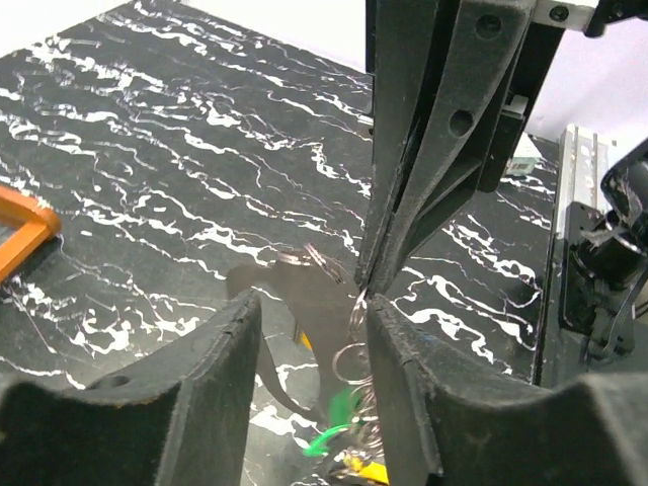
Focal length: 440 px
Camera-to-point at [506, 220] range? -> Approx. 0.510m.
How far from the camera would you say the point at [617, 362] is? -> Approx. 0.403m.
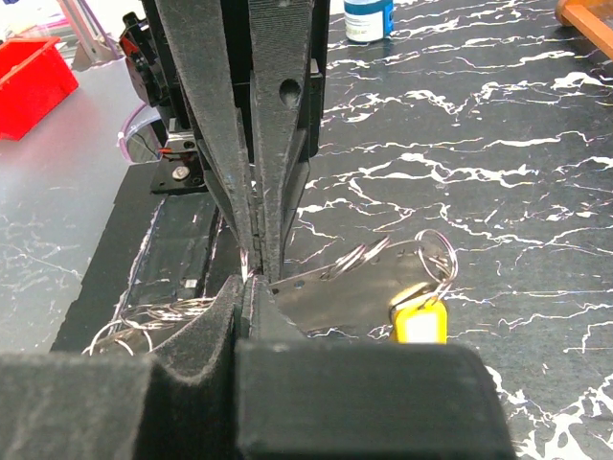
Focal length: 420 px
Camera-to-point at [118, 219] range? -> Approx. 0.423m.
How far from the camera would you say the point at [162, 56] is? -> Approx. 0.172m.
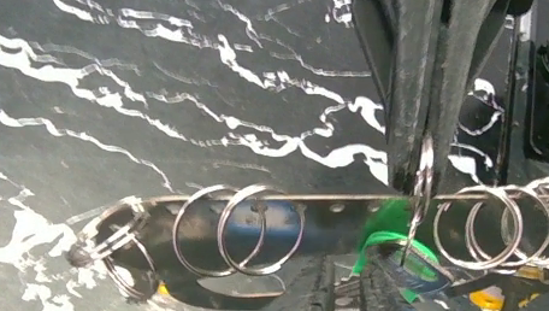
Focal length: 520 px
Camera-to-point at [198, 121] range? -> Approx. 0.326m.
How far from the camera would you say the point at [376, 36] is? -> Approx. 0.166m.
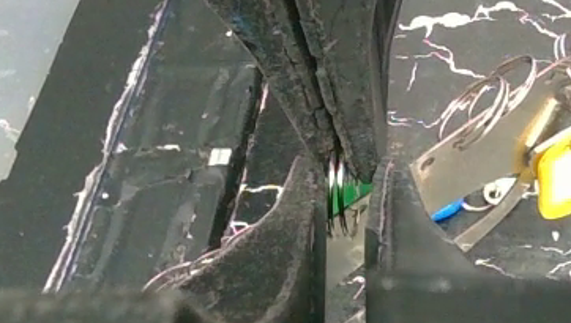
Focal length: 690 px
Camera-to-point at [57, 136] range? -> Approx. 0.365m.
How far from the camera would you say the point at [284, 95] is? -> Approx. 0.127m.
